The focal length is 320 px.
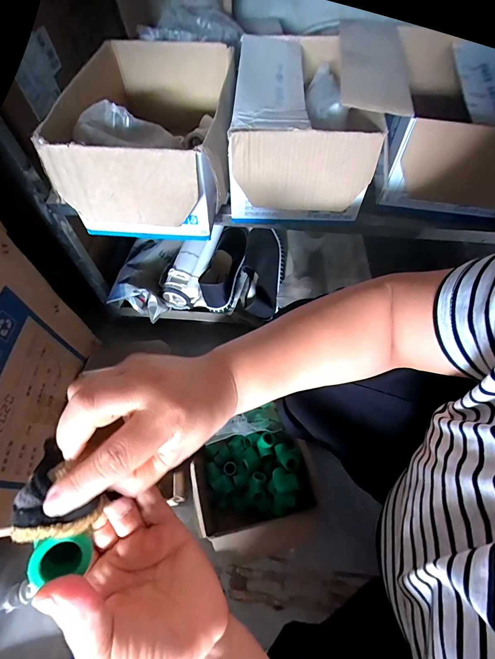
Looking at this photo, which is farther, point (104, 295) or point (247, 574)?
point (104, 295)

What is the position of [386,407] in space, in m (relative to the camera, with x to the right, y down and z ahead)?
(0.151, 0.085, 0.352)

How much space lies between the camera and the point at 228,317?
2.754 feet

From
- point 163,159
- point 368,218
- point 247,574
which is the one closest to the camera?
point 163,159

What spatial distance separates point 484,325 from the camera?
221 mm

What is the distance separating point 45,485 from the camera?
7.25 inches

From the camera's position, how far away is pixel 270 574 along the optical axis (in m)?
0.623

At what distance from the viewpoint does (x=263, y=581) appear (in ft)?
2.017

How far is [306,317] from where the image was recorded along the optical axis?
0.955 feet

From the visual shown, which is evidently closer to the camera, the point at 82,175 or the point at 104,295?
the point at 82,175

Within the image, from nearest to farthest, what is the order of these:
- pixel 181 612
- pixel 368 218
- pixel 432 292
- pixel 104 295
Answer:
pixel 181 612 → pixel 432 292 → pixel 368 218 → pixel 104 295

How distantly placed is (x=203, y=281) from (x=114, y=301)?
22.5cm

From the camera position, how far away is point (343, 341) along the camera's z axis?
28.1 cm

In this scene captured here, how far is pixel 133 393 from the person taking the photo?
0.188 metres

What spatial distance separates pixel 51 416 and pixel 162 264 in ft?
1.511

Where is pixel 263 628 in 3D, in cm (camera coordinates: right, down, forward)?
(2.7, 53.0, 57.3)

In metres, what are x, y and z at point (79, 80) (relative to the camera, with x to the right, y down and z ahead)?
(-0.244, -0.362, 0.471)

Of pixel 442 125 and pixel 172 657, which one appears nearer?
pixel 172 657

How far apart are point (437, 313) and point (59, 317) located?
2.171 ft

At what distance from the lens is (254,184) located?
1.462 ft

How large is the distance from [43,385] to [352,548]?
27.01 inches

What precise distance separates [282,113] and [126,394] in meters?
0.426

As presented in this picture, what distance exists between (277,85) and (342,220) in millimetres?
219
